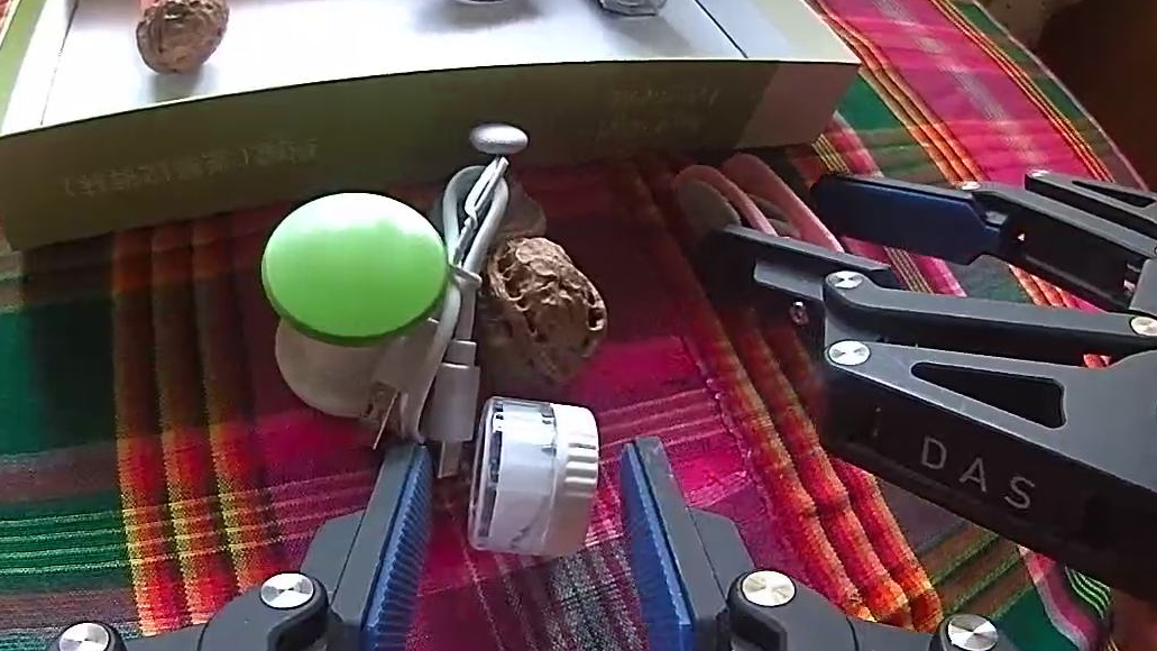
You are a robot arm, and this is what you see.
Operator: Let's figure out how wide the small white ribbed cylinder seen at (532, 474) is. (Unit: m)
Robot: 0.020m
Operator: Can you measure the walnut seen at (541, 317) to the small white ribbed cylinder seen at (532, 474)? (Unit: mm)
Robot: 31mm
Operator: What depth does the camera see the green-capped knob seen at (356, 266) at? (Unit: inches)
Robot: 4.7in
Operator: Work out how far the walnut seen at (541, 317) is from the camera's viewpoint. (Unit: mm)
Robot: 125mm
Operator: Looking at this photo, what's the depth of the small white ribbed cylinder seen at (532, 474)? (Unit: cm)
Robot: 10.5cm
